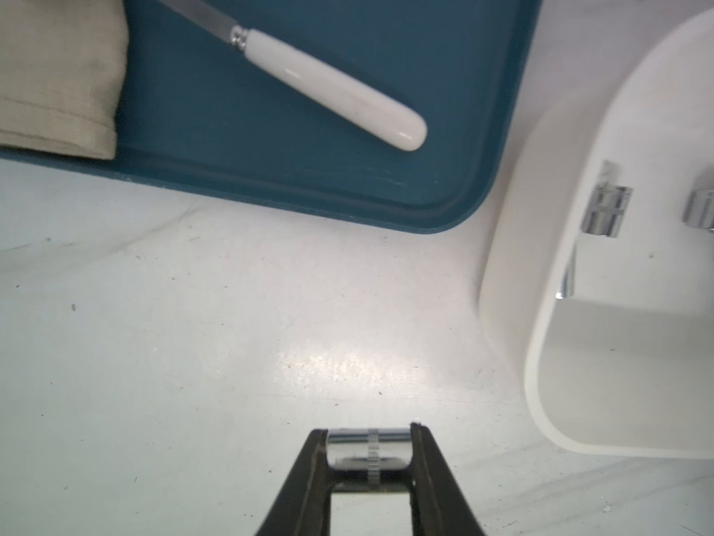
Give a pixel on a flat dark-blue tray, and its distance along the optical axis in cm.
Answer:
[290, 139], 13.9 cm

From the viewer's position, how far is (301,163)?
14.3 cm

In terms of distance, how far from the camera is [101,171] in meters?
0.121

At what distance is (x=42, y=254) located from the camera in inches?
5.53

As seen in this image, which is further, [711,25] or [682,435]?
[682,435]

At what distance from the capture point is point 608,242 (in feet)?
0.580

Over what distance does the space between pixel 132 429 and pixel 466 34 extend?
0.853ft

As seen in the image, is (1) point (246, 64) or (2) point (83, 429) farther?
(2) point (83, 429)

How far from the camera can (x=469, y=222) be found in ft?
0.538

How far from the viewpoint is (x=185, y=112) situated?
13.1cm

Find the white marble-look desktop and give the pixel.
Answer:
(151, 348)

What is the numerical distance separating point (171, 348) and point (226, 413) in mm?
48

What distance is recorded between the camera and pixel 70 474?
0.574 feet

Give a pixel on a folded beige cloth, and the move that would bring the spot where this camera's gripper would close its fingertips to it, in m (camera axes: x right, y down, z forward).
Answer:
[11, 69], offset (-0.119, -0.114, 0.009)

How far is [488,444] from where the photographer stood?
0.215m

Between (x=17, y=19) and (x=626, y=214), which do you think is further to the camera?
(x=626, y=214)

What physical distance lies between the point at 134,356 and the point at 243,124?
126 millimetres

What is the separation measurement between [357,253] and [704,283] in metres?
0.231

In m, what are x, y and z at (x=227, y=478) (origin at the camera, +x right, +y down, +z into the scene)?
(-0.082, 0.125, 0.191)

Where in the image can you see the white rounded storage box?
(508, 259)

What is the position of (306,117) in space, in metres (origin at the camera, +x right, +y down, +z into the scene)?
(-0.023, -0.064, 0.138)
